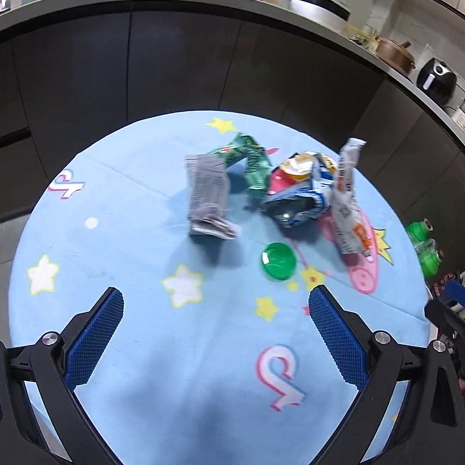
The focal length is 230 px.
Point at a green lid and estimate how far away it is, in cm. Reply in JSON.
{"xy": [279, 261], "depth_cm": 22.7}
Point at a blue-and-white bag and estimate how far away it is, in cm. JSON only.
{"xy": [304, 195], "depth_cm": 20.9}
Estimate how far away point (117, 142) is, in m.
0.28
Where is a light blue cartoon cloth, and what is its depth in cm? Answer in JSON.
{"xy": [155, 370], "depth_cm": 15.3}
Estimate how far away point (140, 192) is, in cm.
24.4
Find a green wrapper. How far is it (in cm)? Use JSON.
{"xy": [252, 159], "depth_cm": 23.7}
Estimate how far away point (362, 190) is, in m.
0.34
